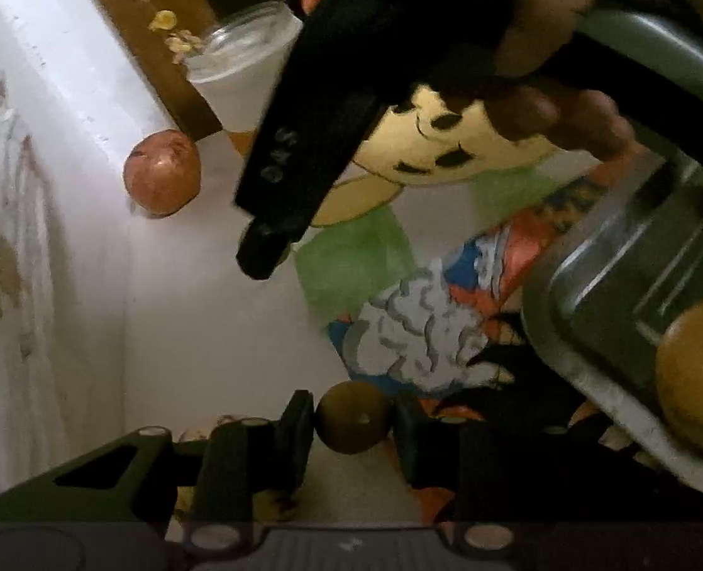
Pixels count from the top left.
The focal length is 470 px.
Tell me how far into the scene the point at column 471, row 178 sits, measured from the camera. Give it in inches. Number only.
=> 10.3
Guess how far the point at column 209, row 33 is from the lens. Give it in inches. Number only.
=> 11.1
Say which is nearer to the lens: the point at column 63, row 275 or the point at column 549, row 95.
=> point at column 549, row 95
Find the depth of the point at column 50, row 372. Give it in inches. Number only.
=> 6.1
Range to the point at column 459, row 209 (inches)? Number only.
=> 9.8
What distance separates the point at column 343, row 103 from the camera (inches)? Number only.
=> 4.4
